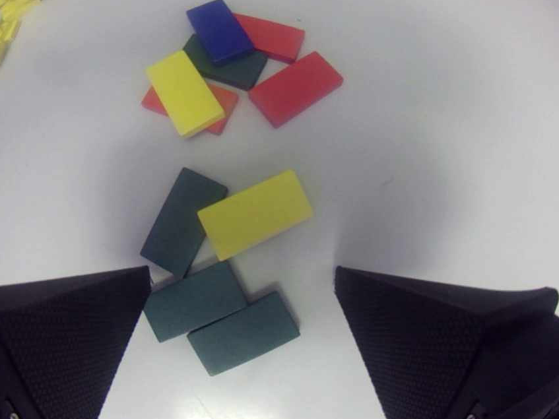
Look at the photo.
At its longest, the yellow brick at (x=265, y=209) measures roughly 1.6 in.
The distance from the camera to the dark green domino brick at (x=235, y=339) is 4.4 in.
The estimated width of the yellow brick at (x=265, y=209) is 0.8 in.
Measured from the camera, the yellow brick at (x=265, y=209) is 4.7 in away.
